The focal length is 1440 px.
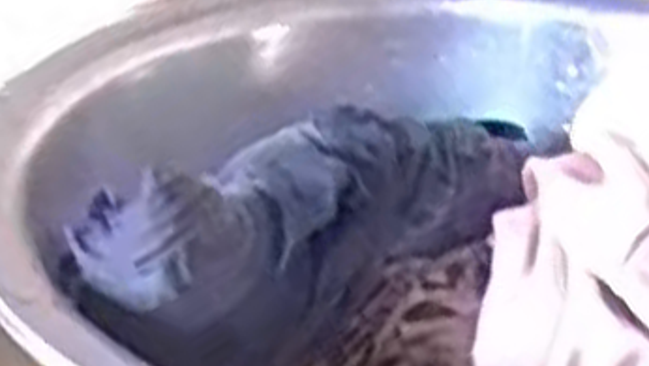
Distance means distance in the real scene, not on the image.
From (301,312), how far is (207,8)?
0.836ft

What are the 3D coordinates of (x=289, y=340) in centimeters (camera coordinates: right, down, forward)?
(-1.2, 5.5, 50.2)

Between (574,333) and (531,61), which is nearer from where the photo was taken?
(574,333)

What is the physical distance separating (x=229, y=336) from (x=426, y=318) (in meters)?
0.076

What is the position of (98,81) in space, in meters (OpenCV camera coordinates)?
(-0.098, -0.044, 0.630)

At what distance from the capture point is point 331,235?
500 mm

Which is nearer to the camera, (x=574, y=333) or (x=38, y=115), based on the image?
(x=574, y=333)

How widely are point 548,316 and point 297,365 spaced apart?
0.297ft

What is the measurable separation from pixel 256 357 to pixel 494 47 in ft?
0.954

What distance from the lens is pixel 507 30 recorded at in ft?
2.426

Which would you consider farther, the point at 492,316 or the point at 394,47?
the point at 394,47

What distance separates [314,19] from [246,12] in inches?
1.55

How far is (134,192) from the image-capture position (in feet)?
1.535

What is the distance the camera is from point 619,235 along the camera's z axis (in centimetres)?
50.5

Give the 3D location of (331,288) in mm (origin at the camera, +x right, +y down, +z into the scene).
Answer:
(2, 37, 503)

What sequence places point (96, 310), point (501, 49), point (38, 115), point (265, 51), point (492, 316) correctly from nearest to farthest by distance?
point (96, 310) → point (492, 316) → point (38, 115) → point (265, 51) → point (501, 49)

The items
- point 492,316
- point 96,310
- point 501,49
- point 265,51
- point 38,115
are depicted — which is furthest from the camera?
point 501,49

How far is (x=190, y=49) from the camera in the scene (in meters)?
0.666

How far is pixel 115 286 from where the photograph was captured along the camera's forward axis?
1.474ft

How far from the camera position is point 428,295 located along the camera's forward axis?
20.64 inches

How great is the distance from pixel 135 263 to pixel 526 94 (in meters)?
0.336

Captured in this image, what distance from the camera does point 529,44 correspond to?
74.1 cm

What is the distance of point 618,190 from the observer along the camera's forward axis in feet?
1.690
